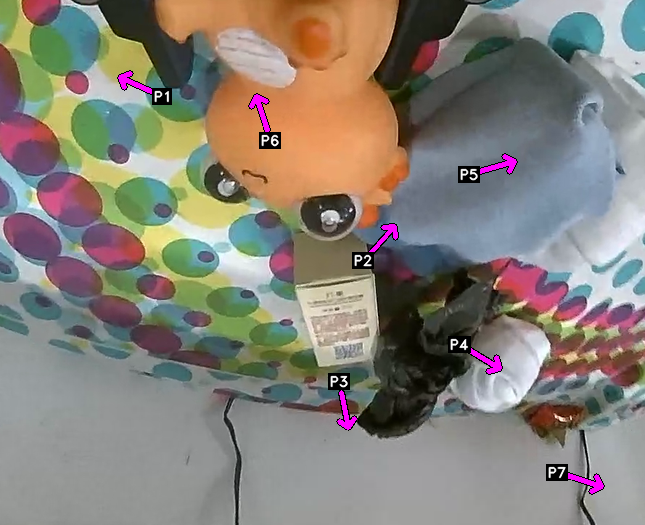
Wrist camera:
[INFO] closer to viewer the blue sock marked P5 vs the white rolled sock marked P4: The blue sock
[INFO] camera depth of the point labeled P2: 14.3 cm
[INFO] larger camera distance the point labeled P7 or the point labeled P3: The point labeled P7
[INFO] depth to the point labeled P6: 9.3 cm
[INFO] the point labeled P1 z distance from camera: 11.9 cm
